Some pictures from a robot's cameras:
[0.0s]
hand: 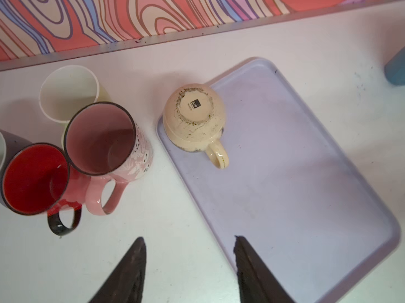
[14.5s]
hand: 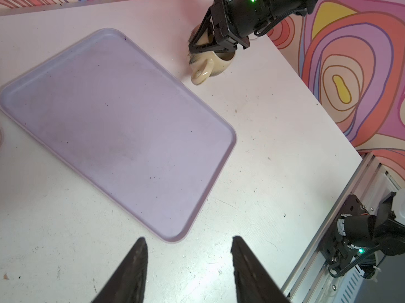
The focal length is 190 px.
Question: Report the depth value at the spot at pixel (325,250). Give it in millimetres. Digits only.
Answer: 431

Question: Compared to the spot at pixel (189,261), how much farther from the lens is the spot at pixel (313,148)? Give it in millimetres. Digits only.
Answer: 215

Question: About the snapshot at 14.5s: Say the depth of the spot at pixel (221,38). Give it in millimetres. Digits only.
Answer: 293

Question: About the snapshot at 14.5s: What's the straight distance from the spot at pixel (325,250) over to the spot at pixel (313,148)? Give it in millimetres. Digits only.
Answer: 237

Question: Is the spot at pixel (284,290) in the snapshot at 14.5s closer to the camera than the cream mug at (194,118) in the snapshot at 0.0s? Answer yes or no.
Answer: no

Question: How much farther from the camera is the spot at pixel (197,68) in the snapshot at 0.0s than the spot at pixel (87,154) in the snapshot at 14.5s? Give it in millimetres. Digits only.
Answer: 72

